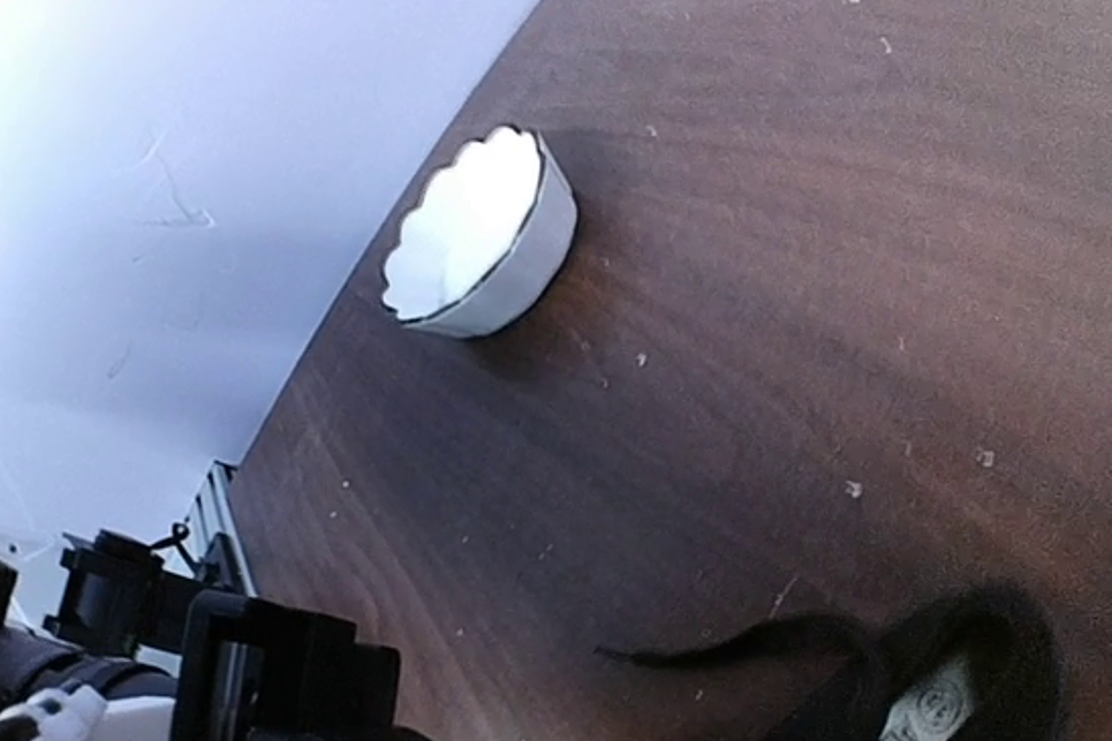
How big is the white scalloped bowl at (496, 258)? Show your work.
True span ~ 12.2 cm
Edges: (426, 329), (545, 145)
Span in the image = sqrt((545 - 426)**2 + (329 - 145)**2) = 219 px
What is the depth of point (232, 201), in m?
0.58
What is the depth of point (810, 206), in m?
0.26
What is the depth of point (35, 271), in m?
0.53
